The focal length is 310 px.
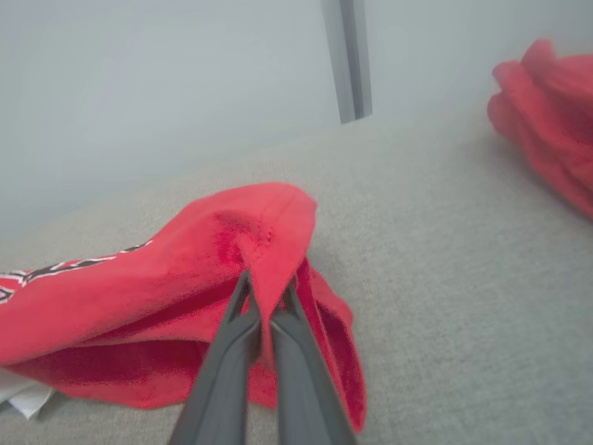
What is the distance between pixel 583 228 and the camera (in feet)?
0.583

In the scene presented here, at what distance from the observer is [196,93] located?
1.933 feet

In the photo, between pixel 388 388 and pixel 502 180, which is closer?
pixel 388 388

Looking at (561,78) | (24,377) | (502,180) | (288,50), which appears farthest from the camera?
(288,50)

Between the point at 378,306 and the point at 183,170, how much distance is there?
614 mm

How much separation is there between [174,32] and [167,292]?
565 mm

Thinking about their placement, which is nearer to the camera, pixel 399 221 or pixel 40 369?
pixel 40 369

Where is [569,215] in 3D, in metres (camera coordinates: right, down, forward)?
(0.153, -0.004, 0.187)

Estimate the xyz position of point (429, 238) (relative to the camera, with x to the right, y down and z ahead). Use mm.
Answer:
(79, 10, 193)

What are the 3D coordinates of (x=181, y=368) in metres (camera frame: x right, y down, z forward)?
(-0.060, 0.077, 0.148)

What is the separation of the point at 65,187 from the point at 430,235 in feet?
2.544

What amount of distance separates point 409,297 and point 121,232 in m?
0.264

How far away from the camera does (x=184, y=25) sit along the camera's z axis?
1.724ft

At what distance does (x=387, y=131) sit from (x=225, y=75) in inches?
15.27

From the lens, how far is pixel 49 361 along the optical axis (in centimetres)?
14.4

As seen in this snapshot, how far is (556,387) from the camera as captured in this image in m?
0.123

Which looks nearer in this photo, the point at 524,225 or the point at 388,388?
the point at 388,388

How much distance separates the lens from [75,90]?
550 mm

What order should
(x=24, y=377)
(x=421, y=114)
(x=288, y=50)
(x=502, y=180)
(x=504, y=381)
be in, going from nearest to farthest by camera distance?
(x=504, y=381) → (x=24, y=377) → (x=502, y=180) → (x=421, y=114) → (x=288, y=50)

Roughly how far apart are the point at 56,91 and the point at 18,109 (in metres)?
0.095

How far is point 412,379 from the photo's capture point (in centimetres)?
13.3

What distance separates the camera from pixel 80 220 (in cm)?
34.5

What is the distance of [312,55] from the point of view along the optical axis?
1.924ft
